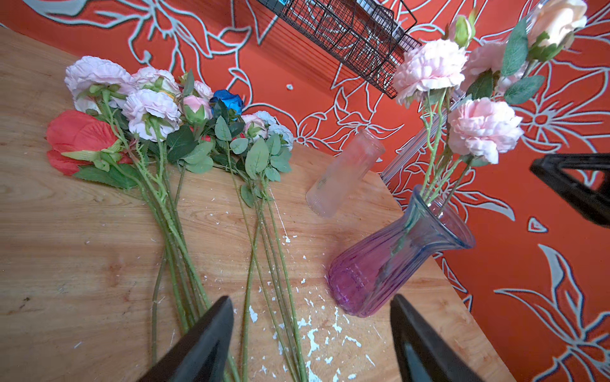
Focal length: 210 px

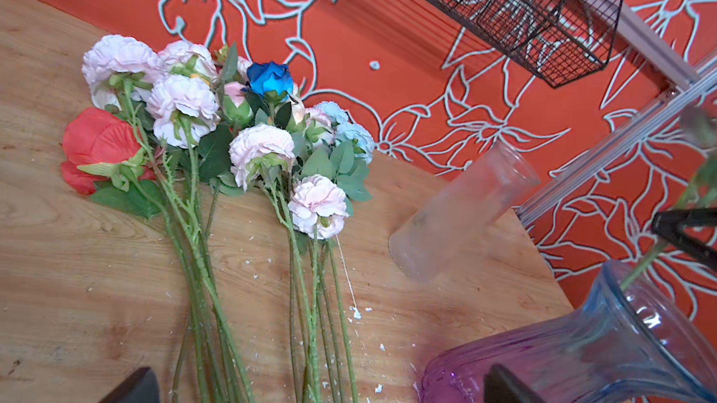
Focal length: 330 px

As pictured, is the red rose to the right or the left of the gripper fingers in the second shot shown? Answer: left
